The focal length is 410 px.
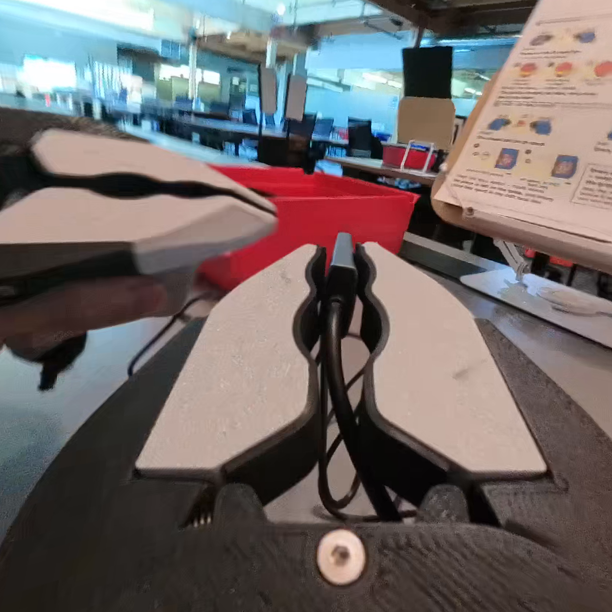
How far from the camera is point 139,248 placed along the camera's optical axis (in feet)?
0.457

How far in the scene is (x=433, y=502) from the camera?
0.060 metres

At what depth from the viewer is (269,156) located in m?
3.700

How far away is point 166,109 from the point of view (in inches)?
173.25

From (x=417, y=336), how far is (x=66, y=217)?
121 millimetres

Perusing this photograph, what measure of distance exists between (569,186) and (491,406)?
0.428 meters

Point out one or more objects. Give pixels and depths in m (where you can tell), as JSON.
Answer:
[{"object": "usb-c cable plug", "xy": [341, 264]}, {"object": "red bin", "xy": [328, 214], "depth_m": 0.433}]

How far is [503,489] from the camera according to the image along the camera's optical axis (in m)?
0.061

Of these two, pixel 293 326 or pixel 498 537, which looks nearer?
pixel 498 537

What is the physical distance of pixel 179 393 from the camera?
0.080 m

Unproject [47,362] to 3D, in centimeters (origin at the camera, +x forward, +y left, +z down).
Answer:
(20.8, 12.1, 2.6)

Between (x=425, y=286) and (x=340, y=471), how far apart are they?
0.154 meters

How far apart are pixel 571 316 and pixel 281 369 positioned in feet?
1.637

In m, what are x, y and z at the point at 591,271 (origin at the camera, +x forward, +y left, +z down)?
(2.649, -2.003, -0.245)

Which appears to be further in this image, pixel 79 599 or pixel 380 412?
pixel 380 412

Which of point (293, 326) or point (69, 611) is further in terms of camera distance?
point (293, 326)

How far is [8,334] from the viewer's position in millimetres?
166

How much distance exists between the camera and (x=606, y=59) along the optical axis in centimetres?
40.6
